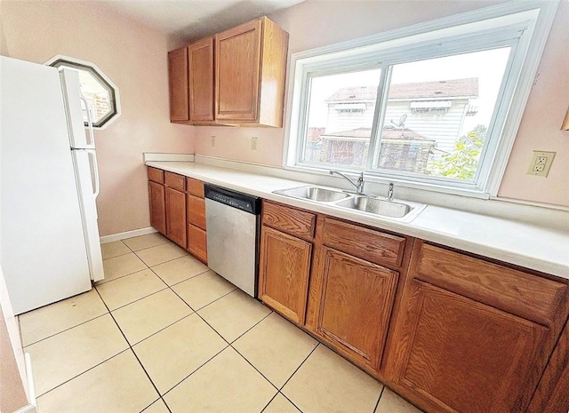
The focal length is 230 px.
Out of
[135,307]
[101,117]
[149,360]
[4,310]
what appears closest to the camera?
[4,310]

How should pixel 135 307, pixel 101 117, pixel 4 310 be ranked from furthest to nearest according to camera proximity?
pixel 101 117, pixel 135 307, pixel 4 310

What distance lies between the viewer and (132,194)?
2607 mm

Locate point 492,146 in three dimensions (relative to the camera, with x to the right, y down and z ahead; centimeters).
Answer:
(116, -34, 127)

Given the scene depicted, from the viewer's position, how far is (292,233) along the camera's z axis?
1.38 metres

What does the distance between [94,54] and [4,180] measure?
1.54m

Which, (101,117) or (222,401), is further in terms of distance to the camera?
(101,117)

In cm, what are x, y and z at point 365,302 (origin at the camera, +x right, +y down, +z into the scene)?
(40, 48, 113)

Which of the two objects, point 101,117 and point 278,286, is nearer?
point 278,286

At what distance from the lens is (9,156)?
4.15ft

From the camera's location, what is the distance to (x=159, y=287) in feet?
5.97

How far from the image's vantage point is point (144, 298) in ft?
5.51

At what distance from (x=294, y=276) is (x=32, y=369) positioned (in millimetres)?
1384

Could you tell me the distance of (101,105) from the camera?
2262 mm

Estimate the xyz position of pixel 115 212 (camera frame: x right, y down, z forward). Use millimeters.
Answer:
(-1873, 69, 2521)

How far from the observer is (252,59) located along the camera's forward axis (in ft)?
5.79

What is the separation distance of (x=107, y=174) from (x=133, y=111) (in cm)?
73

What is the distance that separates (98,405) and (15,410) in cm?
26

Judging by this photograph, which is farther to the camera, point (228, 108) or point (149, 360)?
point (228, 108)

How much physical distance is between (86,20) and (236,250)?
2.42 meters

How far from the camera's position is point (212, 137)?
9.03 feet

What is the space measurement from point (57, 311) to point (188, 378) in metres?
1.10

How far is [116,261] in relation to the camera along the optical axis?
7.02 feet
